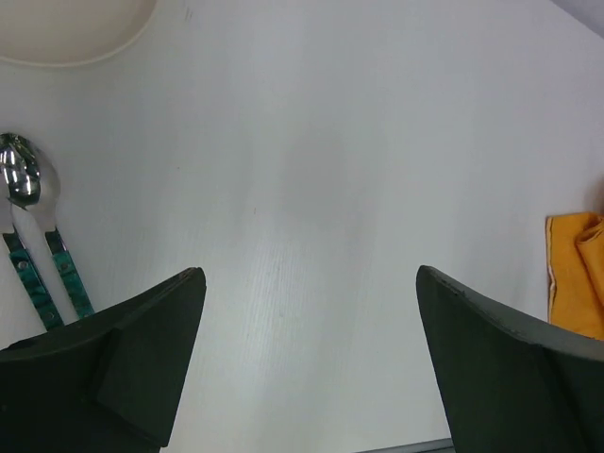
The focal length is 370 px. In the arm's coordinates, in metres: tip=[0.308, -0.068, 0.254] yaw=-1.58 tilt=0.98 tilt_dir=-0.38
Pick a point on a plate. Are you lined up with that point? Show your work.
Plate: at (58, 33)
Spot straight below the gripper: (198, 250)
Error right in the picture ≈ -0.115 m
Error up in the picture ≈ 0.181 m
Picture right, in the arm's axes = (cos(yaw), sin(yaw)) = (cos(-1.58), sin(-1.58)) = (-0.009, -1.000)
Picture up, in the arm's axes = (-sin(yaw), cos(yaw)) = (1.000, -0.009)
Move = error right × picture right + error up × picture up = -0.115 × (-0.009, -1.000) + 0.181 × (1.000, -0.009) = (0.182, 0.113) m
Goal = tip + move = (0.308, -0.068) + (0.182, 0.113) = (0.490, 0.045) m
Length of the move = √(0.182² + 0.113²) = 0.214 m
Lined up (within 0.02 m)? 0.214 ≥ 0.02, so no
